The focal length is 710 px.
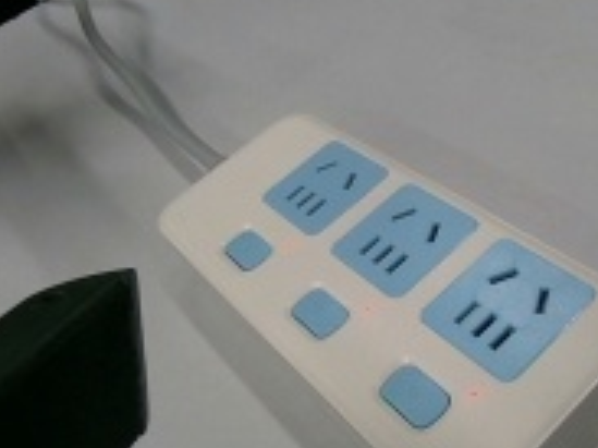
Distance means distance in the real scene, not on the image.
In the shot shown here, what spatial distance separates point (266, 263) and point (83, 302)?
14.0 cm

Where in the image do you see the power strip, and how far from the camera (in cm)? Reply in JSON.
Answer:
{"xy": [413, 315], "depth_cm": 18.6}

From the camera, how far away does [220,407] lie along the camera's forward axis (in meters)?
0.232

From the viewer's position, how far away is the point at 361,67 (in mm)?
336

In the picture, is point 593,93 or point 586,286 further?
point 593,93

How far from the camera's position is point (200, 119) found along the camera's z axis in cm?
36.2

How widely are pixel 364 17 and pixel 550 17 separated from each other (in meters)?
0.101

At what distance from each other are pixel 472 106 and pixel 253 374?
137 mm

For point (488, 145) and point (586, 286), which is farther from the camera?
point (488, 145)

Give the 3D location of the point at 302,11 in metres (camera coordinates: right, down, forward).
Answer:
(0.003, -0.118, 0.400)

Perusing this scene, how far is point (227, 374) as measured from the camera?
240 mm

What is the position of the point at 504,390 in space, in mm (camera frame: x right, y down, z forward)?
(48, 39, 159)

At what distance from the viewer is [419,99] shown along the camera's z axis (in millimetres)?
300

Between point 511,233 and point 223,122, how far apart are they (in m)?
0.193

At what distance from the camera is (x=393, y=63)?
12.84 inches

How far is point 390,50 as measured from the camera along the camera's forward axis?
336mm

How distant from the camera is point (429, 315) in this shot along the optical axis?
0.184m

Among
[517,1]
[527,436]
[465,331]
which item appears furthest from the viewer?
[517,1]
